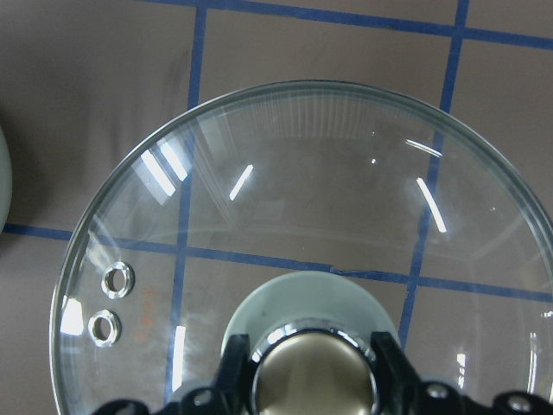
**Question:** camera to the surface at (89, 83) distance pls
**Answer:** It's about 37.9cm away.

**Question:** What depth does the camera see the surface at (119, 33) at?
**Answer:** The depth is 37.0cm.

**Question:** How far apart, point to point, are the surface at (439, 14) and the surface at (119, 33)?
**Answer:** Around 29.4cm.

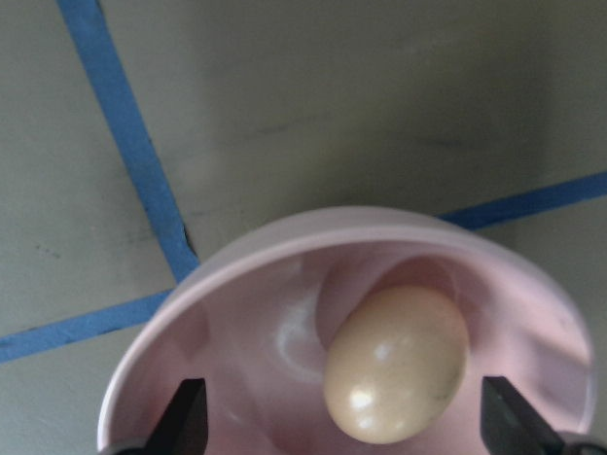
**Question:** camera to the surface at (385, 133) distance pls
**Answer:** It's about 14.5cm away.

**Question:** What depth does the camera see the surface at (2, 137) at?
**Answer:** The depth is 13.0cm.

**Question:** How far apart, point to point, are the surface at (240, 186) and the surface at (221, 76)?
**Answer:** Around 3.4cm.

